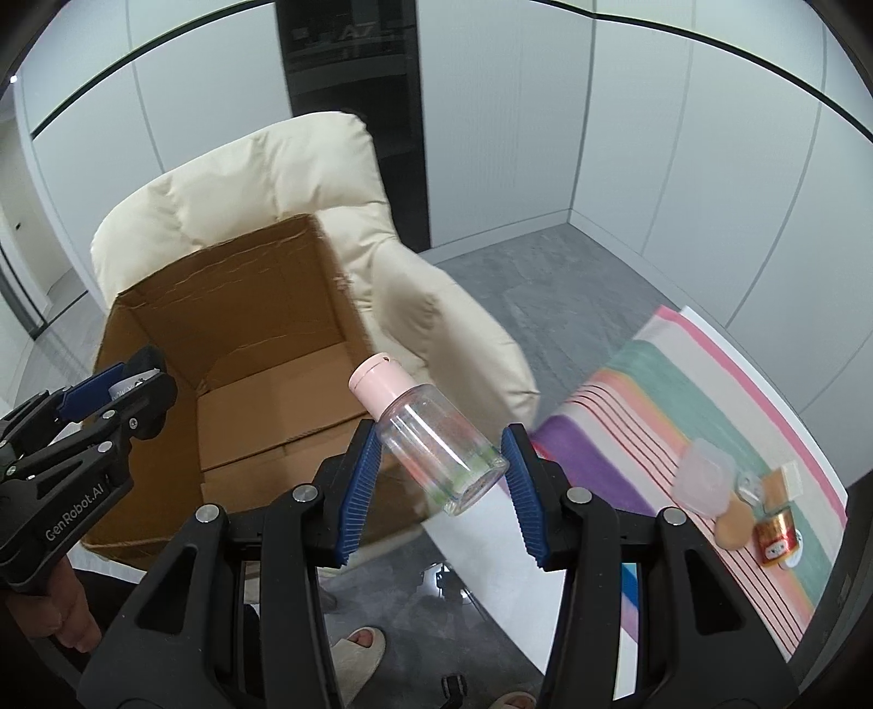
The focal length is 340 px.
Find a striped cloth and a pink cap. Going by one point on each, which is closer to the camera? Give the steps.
Striped cloth: at (677, 385), depth ≈ 36.9 cm
Pink cap: at (380, 380), depth ≈ 11.3 cm
Compare the depths: 11.3 < 36.9
Answer: pink cap
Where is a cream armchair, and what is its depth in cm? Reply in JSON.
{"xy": [314, 163], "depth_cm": 43.6}
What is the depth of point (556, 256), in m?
1.296
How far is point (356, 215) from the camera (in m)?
0.477
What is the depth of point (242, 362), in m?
0.430
